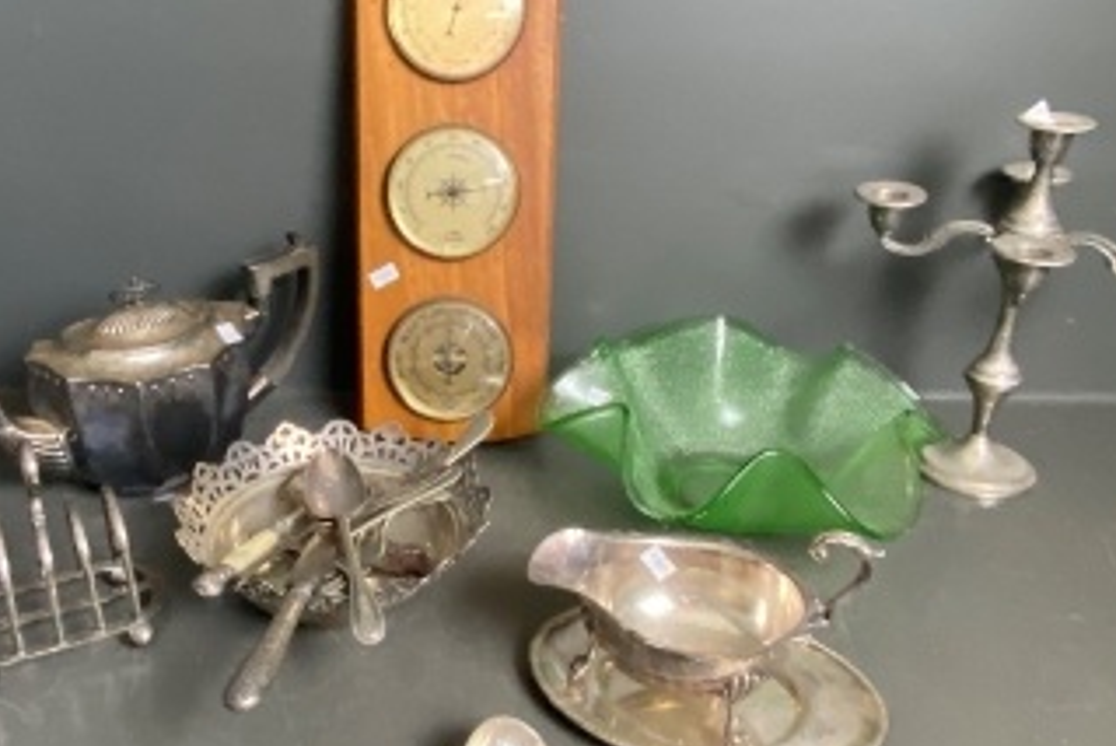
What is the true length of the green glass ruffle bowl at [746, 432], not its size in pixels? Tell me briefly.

around 23.1cm

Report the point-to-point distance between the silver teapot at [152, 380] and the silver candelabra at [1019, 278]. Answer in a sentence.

I get 50.5cm.

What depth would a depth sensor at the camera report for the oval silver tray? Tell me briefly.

Looks like 76.9cm.

